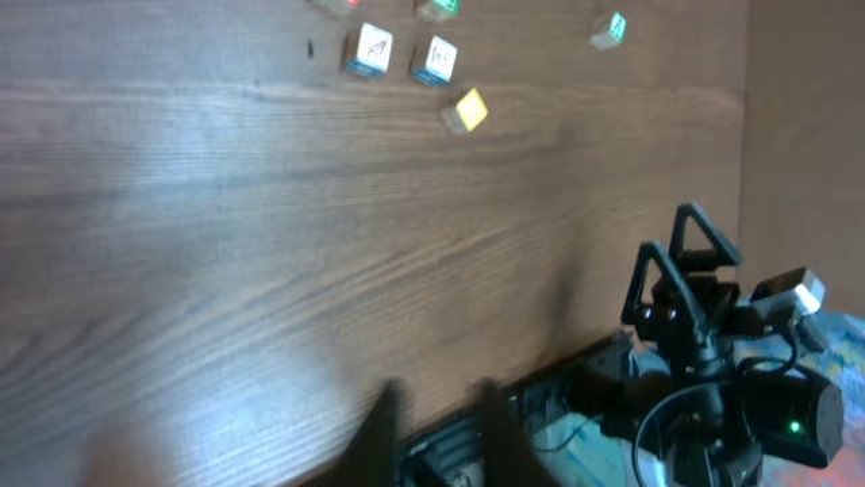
### Swinging the camera right or left would put the cube near column 611, row 25 closer to the centre of view. Which is it?
Right

### Which direction, right or left as seen in the image, should the cube near column 611, row 25 be nudged to get it closer to the block near column 434, row 61?
Left

